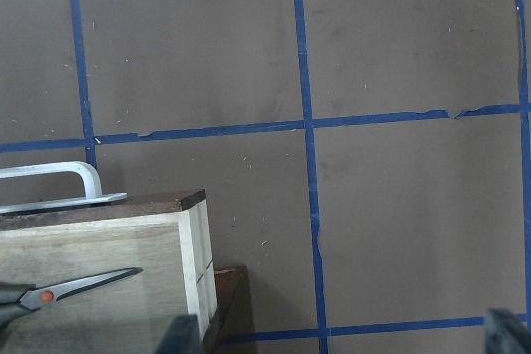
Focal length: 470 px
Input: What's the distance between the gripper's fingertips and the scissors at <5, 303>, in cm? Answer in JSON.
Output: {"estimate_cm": 36}
